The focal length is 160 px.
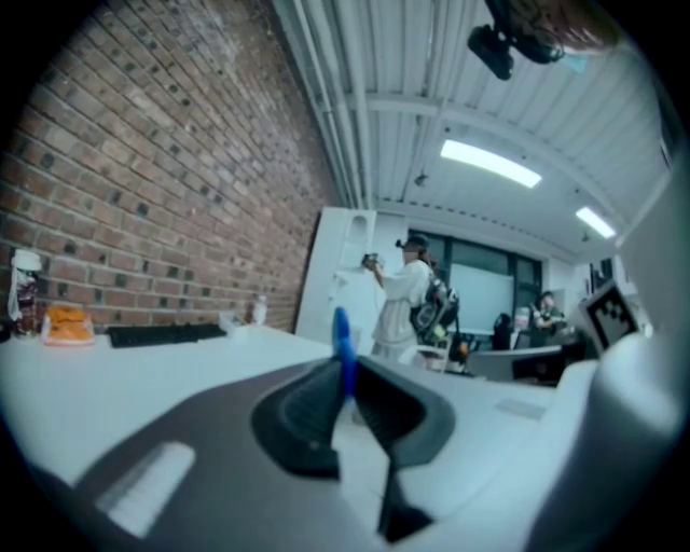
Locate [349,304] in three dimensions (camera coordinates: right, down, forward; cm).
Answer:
(5.0, 41.3, 235.5)

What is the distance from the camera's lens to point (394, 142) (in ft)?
5.319

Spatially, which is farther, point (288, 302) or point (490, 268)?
point (490, 268)

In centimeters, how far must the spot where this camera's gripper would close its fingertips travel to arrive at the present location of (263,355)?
60.1

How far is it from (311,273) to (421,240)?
3.308 feet

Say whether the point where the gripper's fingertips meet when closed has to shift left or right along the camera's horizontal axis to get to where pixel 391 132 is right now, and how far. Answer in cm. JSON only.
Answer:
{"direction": "right", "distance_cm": 51.8}

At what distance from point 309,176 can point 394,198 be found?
1959mm

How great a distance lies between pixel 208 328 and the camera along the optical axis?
0.543 metres

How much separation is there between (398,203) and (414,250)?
6.761 feet

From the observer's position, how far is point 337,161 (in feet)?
5.495

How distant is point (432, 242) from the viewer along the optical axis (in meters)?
3.116

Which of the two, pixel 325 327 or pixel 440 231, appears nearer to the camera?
pixel 325 327

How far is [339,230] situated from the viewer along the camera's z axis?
1.554 meters

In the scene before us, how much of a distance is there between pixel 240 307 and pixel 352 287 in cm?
171.2

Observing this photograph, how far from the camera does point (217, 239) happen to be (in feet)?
2.022

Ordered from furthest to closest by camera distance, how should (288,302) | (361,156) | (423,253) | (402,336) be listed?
1. (361,156)
2. (288,302)
3. (423,253)
4. (402,336)

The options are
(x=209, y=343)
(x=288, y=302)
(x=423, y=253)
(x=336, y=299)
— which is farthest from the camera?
(x=336, y=299)

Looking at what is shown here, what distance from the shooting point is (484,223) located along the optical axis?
8.431 feet

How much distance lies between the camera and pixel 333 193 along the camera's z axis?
78.93 inches

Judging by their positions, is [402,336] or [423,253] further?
[423,253]

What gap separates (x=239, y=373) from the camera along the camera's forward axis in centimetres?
38.5

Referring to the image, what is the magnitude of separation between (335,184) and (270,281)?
1.631 metres

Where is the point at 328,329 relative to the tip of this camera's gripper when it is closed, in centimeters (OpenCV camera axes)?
(-17.3, 42.7, 131.7)

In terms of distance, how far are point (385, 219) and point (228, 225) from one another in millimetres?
2670

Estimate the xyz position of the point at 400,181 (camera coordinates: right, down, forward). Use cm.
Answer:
(85.6, -150.7, 229.2)

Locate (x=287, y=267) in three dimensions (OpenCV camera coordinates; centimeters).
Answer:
(-48.0, -7.0, 127.3)

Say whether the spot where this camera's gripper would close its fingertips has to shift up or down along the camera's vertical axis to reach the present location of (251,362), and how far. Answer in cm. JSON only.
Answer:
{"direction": "down", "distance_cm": 23.9}
